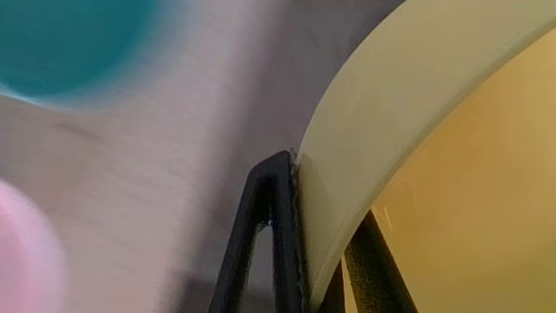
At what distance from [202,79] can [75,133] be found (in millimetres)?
78

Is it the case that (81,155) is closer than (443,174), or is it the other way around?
(443,174)

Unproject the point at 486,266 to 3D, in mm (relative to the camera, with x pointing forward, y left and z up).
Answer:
(177, -56, -30)

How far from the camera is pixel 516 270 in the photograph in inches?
6.97

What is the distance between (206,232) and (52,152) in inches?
4.09

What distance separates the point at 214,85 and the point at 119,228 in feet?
0.322

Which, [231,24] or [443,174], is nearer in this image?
[443,174]

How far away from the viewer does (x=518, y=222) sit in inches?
6.81

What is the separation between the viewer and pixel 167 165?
36.6 centimetres

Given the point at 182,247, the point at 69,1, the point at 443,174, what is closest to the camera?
the point at 443,174

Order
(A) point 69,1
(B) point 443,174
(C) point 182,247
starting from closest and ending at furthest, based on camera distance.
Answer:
(B) point 443,174
(A) point 69,1
(C) point 182,247

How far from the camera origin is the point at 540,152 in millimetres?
165

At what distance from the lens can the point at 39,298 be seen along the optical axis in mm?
342

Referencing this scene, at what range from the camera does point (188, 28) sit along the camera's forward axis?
359mm

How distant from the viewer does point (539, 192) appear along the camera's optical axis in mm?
169

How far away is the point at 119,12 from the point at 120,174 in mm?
88

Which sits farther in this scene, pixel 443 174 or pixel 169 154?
pixel 169 154

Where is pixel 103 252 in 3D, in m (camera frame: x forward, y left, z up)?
(0.355, 0.100, -0.054)

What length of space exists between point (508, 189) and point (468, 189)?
1.0 centimetres

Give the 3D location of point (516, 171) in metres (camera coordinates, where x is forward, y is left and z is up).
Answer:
(0.167, -0.060, -0.004)

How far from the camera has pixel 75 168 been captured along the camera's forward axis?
341 millimetres

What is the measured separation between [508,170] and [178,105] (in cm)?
23.0

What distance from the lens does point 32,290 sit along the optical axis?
323mm
